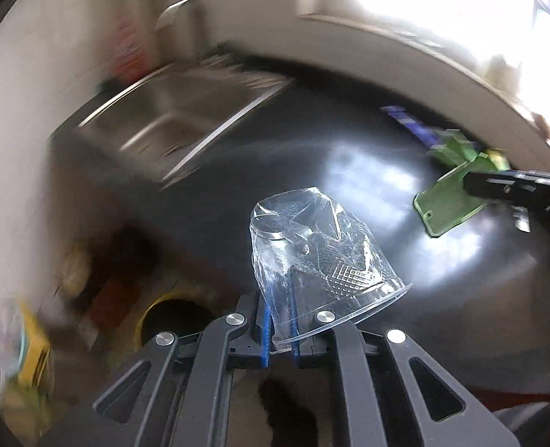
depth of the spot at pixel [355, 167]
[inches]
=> 12.8 in.
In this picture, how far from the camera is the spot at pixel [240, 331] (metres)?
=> 0.075 m.
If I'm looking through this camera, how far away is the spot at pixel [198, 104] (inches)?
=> 23.6 in.
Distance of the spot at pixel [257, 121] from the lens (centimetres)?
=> 38.7 cm.
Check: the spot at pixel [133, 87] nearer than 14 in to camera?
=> No.
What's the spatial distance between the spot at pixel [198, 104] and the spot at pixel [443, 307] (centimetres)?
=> 75.6 cm.
